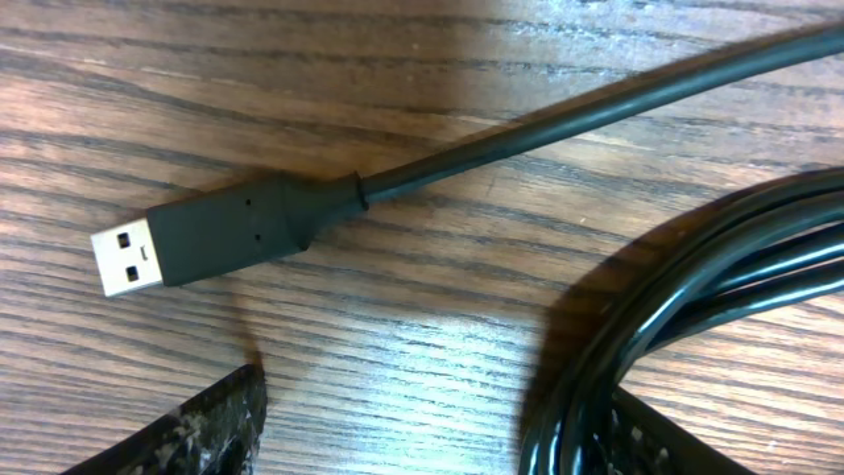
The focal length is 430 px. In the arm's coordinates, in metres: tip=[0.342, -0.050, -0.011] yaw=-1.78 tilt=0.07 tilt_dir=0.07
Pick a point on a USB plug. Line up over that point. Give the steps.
USB plug: at (124, 250)
Spot straight below the gripper: (419, 388)
Offset right in the picture ≈ -0.055 m
Offset up in the picture ≈ 0.035 m
Picture right, in the arm's axes = (cos(yaw), sin(yaw)) = (cos(-1.78), sin(-1.78)) = (-0.208, -0.978)
Picture up, in the arm's axes = (-sin(yaw), cos(yaw)) = (0.978, -0.208)
Move = offset right × picture right + offset up × picture up = -0.055 × (-0.208, -0.978) + 0.035 × (0.978, -0.208) = (0.046, 0.047) m
New position = tip + move = (0.342, -0.050) + (0.046, 0.047) = (0.388, -0.003) m
Length of the move = √(0.046² + 0.047²) = 0.066 m
Lined up before moving (within 0.02 m)? 0.066 ≥ 0.02, so no
